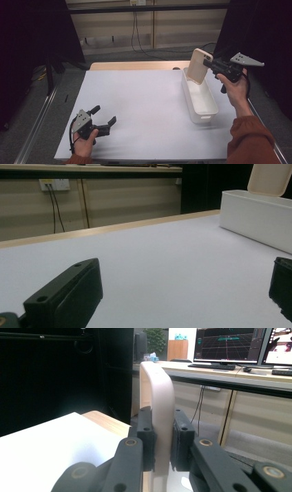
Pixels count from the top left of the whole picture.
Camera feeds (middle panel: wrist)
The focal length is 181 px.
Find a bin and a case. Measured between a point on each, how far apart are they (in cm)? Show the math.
Bin: pixel (282, 229), depth: about 37.2 cm
Case: pixel (271, 173), depth: about 38.9 cm
Offset in the image plane: about 12.4 cm
Depth offset = 38.9 - 37.2 = 1.7 cm
Straight-line distance = sqrt(offset in the image plane^2 + depth offset^2) = sqrt(12.4^2 + 1.7^2) = 12.5 cm
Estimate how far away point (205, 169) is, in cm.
138.0
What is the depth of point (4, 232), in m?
1.149
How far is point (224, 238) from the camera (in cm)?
43.6
